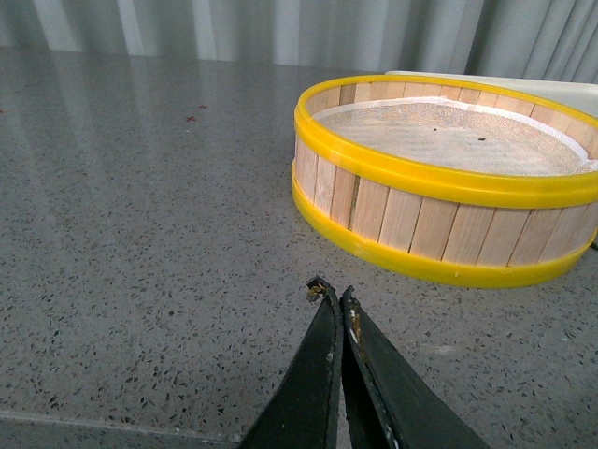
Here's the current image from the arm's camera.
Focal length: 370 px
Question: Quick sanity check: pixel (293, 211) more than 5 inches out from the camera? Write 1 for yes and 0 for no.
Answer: 1

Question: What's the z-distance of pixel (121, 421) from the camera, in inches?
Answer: It's 5.4 inches away.

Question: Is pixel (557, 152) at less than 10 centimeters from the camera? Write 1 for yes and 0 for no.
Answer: 0

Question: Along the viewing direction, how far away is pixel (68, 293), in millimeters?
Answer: 191 millimeters, roughly.

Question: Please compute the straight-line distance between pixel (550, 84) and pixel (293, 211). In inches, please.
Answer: 24.8 inches or so.

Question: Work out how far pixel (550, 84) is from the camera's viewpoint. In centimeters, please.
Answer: 64.4 centimeters from the camera.

